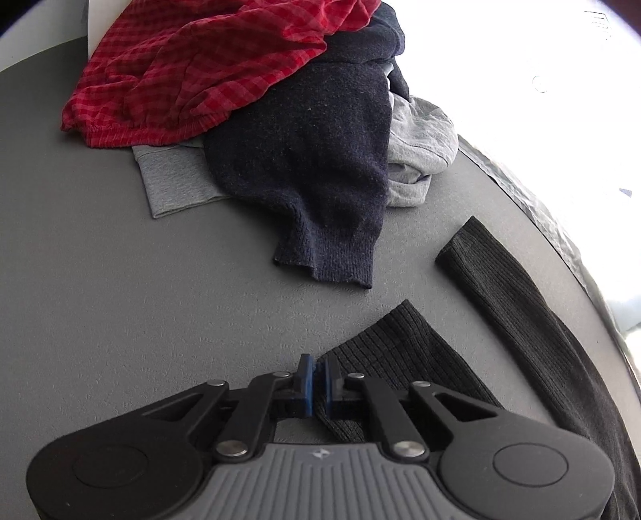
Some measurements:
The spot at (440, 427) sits 7 centimetres from the camera.
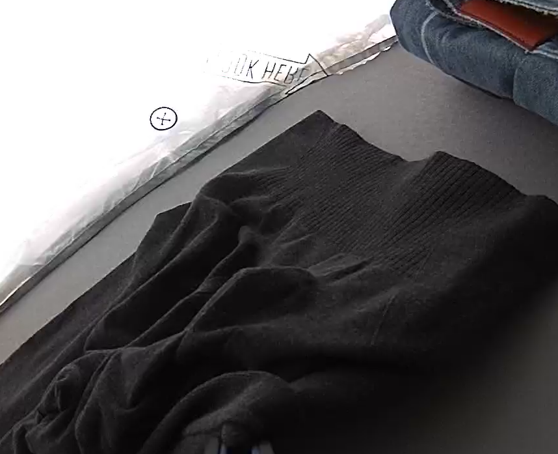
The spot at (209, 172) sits 46 centimetres from the camera.
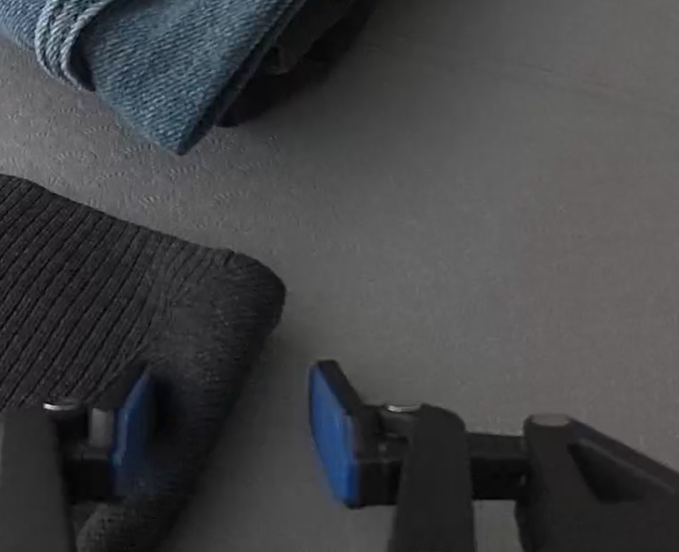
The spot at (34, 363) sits 15 centimetres from the camera.
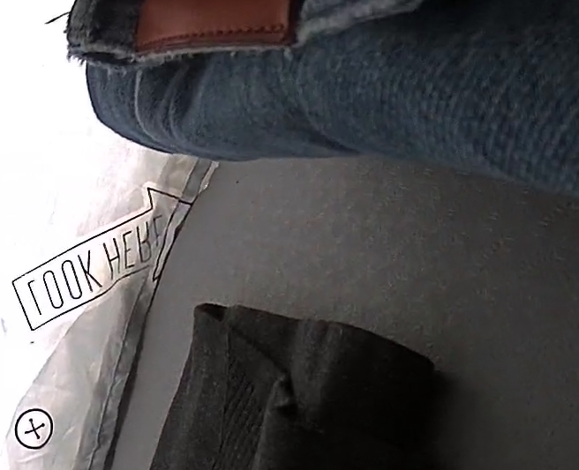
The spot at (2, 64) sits 38 centimetres from the camera.
